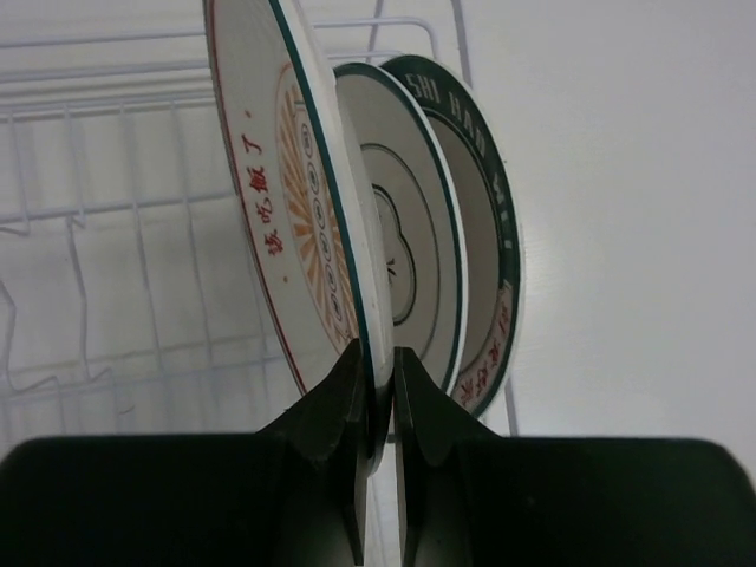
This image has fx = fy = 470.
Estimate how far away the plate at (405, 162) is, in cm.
18.3
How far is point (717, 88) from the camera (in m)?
0.368
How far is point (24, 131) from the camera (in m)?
0.291
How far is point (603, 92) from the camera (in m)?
0.352
